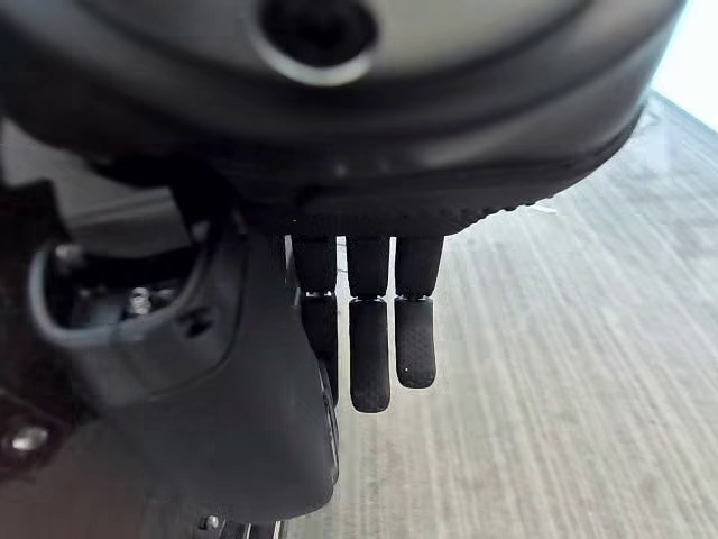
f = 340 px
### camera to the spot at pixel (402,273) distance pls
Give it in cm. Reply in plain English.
The spot at pixel (402,273) sits about 13.0 cm away.

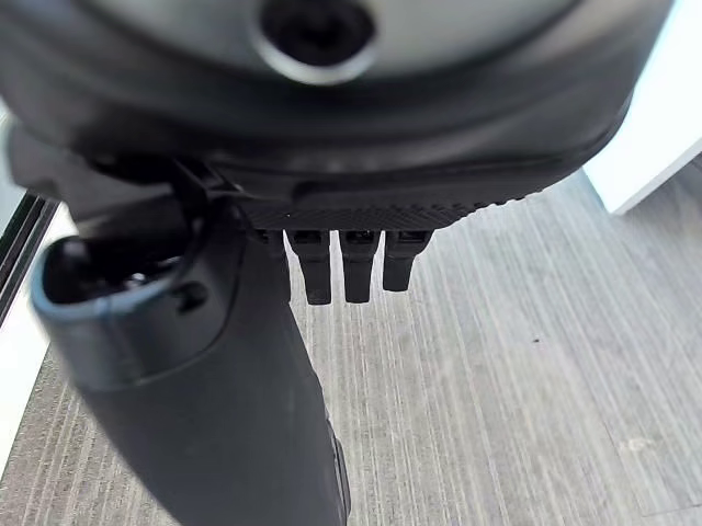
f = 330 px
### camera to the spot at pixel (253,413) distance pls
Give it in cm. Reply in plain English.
The spot at pixel (253,413) sits about 7.0 cm away.

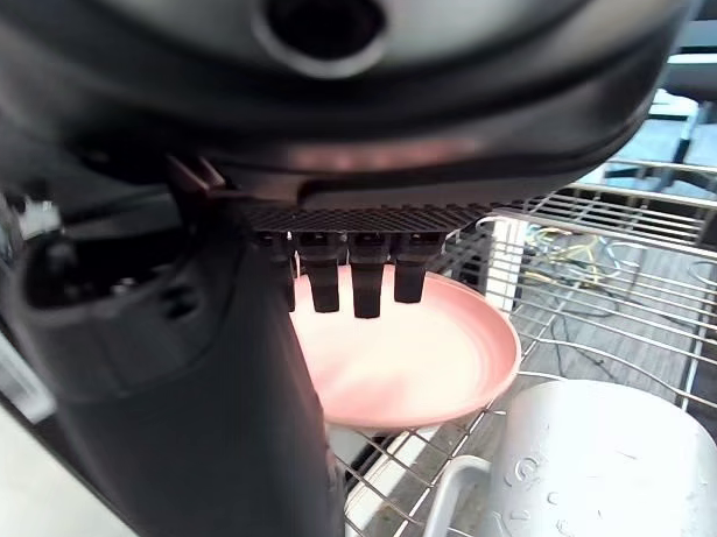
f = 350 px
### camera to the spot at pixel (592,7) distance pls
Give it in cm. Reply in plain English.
The spot at pixel (592,7) sits about 4.1 cm away.

